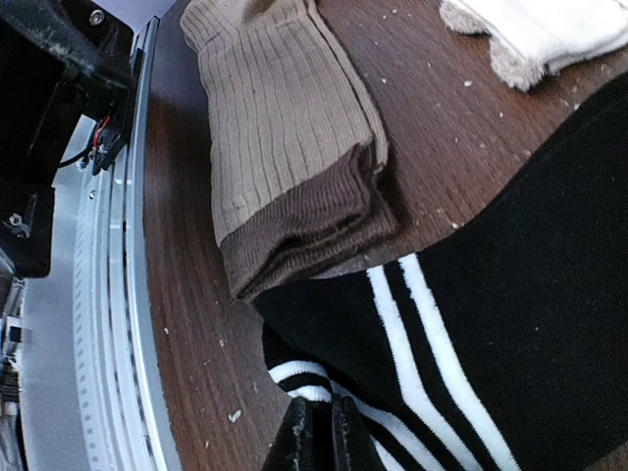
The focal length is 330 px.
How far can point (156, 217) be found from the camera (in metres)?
0.19

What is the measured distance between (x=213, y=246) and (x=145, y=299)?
71mm

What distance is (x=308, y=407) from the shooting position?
82mm

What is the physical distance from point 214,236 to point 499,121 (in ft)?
0.43

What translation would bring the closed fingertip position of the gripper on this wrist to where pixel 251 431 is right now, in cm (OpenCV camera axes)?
(-2.8, 2.2, 2.0)

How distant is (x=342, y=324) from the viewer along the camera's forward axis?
9.2 cm

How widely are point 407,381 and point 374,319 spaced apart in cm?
1.9

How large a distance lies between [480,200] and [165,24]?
17.67 inches

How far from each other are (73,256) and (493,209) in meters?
0.36

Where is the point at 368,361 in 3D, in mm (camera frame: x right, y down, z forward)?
(13, 35, 85)

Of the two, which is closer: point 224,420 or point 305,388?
point 305,388

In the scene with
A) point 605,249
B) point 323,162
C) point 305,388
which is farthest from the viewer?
point 323,162

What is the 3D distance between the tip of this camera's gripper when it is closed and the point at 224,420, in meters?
0.06

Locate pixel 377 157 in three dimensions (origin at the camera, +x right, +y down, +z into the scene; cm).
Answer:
(2.0, -2.5, 10.9)

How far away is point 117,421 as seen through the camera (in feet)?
0.55

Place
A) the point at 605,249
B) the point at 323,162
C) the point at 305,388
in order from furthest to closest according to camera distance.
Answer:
the point at 323,162 > the point at 305,388 > the point at 605,249

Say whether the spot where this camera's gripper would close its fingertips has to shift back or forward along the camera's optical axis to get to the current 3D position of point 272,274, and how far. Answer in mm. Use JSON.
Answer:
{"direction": "forward", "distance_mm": 28}

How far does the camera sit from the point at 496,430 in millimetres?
64

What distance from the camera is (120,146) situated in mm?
268

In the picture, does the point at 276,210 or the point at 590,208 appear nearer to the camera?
the point at 590,208

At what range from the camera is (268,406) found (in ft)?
0.37

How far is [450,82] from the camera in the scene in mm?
106

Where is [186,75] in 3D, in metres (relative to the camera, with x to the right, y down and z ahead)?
(-0.107, -0.128, 0.235)

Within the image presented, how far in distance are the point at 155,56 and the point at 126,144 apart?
0.13 meters

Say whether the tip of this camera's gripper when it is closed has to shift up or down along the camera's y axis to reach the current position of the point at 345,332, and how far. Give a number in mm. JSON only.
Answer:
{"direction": "up", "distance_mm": 27}

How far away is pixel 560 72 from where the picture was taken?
0.271 ft

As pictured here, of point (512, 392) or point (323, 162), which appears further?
point (323, 162)
